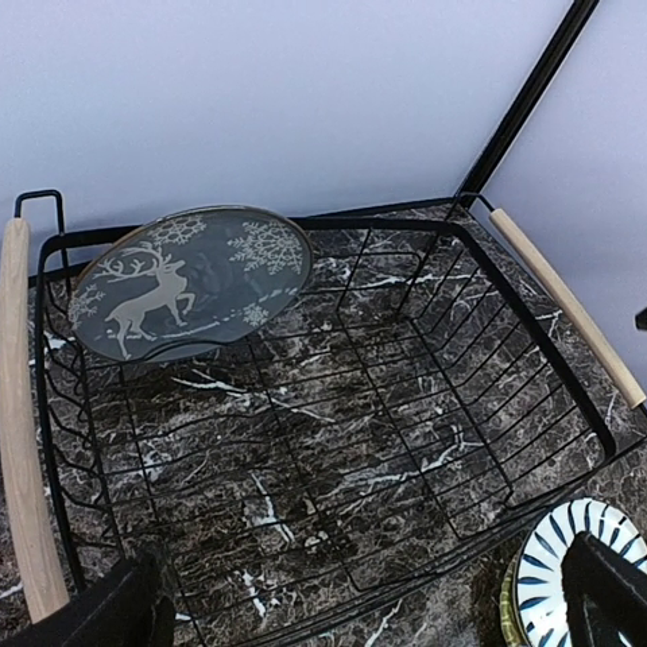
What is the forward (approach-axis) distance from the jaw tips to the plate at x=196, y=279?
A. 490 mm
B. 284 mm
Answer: B
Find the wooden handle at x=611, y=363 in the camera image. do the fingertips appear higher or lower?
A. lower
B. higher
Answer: A
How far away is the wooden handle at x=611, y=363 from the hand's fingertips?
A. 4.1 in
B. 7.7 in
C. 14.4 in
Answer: C
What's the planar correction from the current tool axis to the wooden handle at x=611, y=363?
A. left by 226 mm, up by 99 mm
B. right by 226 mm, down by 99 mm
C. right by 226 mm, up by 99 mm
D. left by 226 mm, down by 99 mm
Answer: B
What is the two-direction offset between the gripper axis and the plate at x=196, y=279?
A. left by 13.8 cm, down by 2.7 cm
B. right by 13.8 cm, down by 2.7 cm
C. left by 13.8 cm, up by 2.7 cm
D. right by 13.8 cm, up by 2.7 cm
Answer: A
